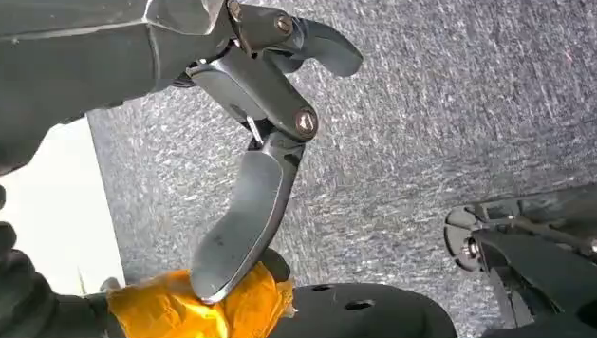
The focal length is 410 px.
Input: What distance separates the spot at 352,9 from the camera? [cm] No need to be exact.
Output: around 66 cm
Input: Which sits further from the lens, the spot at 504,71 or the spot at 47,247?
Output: the spot at 47,247
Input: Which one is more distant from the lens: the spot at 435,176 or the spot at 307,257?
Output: the spot at 307,257
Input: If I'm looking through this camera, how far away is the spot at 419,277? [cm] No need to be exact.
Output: around 66 cm
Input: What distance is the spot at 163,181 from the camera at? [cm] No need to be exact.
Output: around 105 cm
